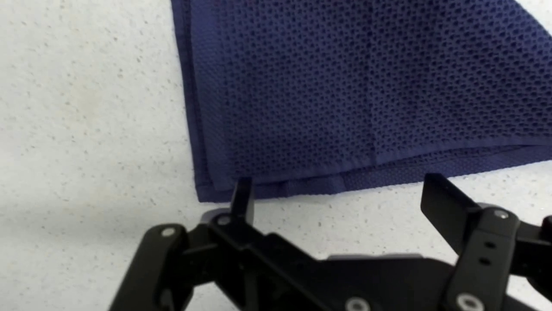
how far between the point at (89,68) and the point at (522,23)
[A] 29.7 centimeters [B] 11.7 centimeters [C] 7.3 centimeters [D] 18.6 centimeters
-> A
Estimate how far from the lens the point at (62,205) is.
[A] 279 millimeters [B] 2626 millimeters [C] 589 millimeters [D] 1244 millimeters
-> A
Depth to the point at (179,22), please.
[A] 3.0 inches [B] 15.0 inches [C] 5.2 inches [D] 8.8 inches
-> D
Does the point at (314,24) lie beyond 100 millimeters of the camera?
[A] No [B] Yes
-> B
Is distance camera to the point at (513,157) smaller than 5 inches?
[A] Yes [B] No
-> B
